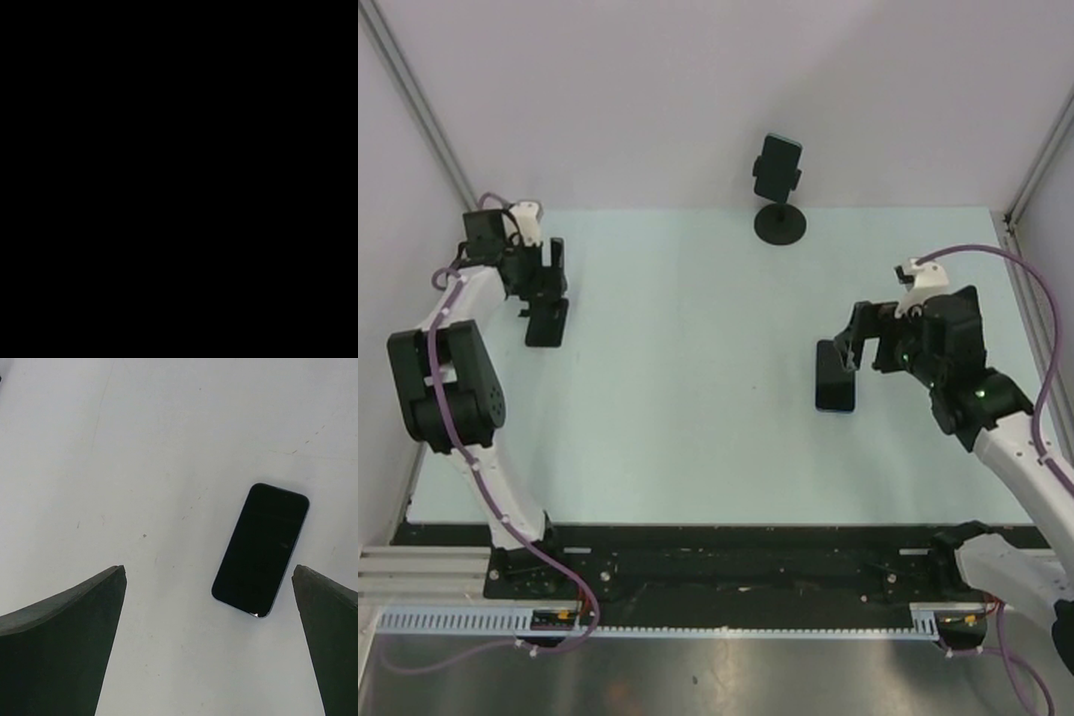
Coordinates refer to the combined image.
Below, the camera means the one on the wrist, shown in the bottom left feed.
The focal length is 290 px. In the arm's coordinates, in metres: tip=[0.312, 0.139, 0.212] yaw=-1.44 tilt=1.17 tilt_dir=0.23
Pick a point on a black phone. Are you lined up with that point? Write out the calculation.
Black phone: at (261, 550)
Spot straight below the gripper: (252, 597)
Error right in the image ≈ 0.013 m
Error up in the image ≈ 0.052 m
Image right, in the arm's axes = (cos(yaw), sin(yaw)) = (cos(-1.44), sin(-1.44)) = (0.130, -0.991)
Image up, in the arm's axes = (-sin(yaw), cos(yaw)) = (0.991, 0.130)
Move = error right · image right + error up · image up = 0.013 · (0.130, -0.991) + 0.052 · (0.991, 0.130) = (0.053, -0.006) m
Target = tip + move = (0.312, 0.139) + (0.053, -0.006) = (0.365, 0.133) m
Distance to move = √(0.053² + (-0.006)²) = 0.053 m
Lined up (within 0.02 m)? 0.053 ≥ 0.02, so no
